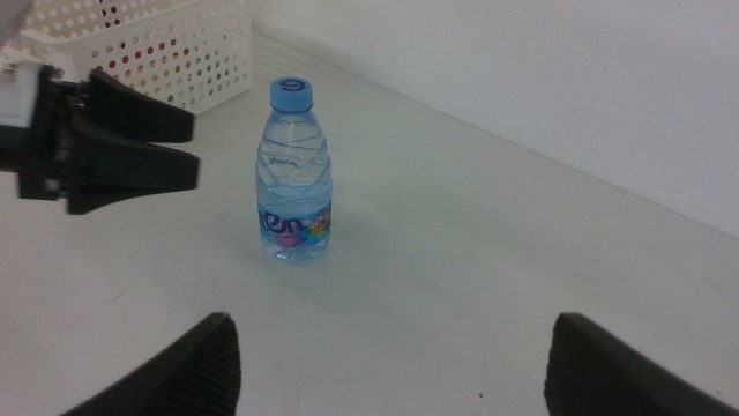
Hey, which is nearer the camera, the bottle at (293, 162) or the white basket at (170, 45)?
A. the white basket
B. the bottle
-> B
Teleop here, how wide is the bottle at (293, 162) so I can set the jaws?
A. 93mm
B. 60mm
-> B
